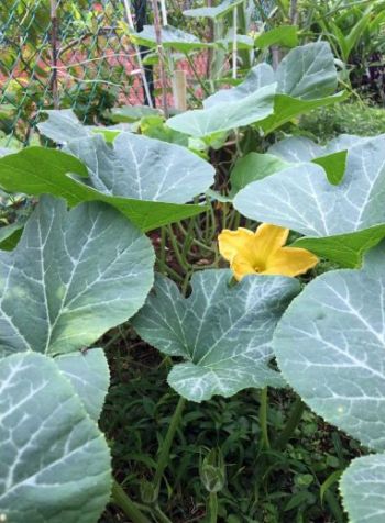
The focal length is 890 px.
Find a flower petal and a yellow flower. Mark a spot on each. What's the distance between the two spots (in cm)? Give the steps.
Flower petal: at (290, 262), depth: about 124.7 cm
Yellow flower: at (263, 252), depth: about 127.2 cm
Offset across the image: about 3.9 cm
Depth offset = 127.2 - 124.7 = 2.5 cm
Straight-line distance = sqrt(offset across the image^2 + depth offset^2) = sqrt(3.9^2 + 2.5^2) = 4.6 cm
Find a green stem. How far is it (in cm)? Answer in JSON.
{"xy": [167, 444], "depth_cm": 116.8}
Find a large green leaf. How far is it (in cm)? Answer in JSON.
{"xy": [279, 88], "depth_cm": 171.8}
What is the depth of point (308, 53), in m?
1.694
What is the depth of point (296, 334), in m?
0.976
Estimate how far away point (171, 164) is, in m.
1.235
